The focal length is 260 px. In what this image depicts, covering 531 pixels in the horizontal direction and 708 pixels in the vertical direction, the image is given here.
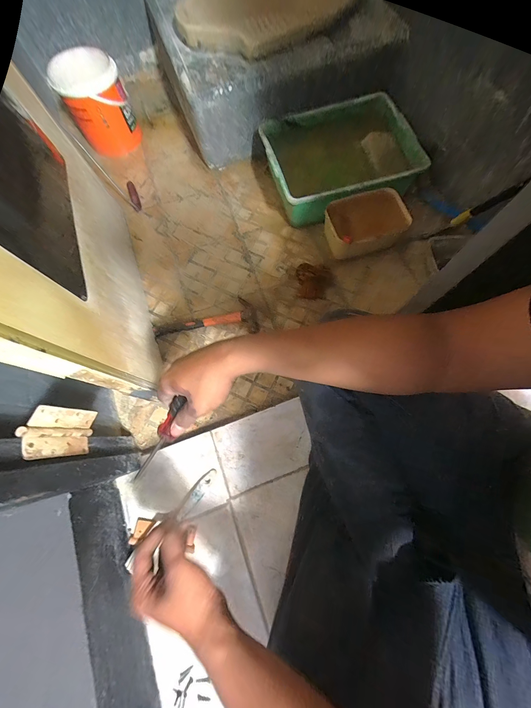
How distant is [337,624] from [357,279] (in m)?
0.67

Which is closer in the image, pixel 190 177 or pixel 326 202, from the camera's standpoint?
pixel 326 202

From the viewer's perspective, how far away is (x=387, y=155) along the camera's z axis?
0.68 m

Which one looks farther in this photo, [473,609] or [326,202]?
[326,202]

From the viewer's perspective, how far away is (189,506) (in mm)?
513

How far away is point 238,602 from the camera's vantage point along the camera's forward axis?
479 mm

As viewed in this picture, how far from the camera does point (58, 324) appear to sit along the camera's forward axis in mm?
331

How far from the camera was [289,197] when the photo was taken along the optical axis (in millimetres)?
632

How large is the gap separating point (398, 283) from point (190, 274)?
563 millimetres

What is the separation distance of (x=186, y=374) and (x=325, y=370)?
15.8 centimetres

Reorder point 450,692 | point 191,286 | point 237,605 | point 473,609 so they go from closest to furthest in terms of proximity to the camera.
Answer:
1. point 450,692
2. point 473,609
3. point 237,605
4. point 191,286

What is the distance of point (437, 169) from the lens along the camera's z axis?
0.61 meters

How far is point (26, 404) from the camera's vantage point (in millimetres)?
388

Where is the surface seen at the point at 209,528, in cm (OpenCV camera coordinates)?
(-10.8, 34.3, 51.8)

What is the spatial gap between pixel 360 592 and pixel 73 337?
0.54 meters

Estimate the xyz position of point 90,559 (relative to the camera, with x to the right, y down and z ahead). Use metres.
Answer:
(-0.274, 0.323, 0.417)

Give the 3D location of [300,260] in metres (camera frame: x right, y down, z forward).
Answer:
(0.097, -0.258, 0.708)

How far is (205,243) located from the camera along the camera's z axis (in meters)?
0.74

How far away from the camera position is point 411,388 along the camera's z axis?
0.980 feet

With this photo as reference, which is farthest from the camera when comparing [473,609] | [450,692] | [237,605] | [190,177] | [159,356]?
[190,177]

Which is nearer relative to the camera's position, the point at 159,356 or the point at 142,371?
the point at 142,371

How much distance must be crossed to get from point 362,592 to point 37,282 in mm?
603

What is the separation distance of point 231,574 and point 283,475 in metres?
0.20
